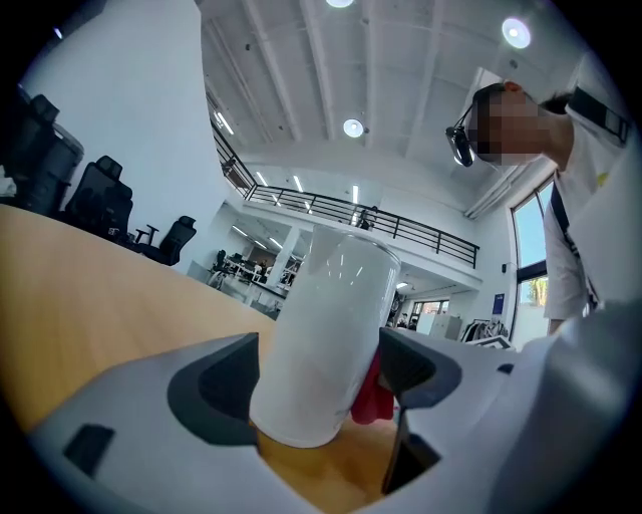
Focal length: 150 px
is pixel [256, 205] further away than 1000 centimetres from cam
No.
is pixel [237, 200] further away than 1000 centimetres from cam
No.
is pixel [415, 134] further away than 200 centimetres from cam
Yes.
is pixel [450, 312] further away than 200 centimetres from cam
Yes.
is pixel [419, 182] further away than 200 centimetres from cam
Yes.
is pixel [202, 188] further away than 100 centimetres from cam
Yes.
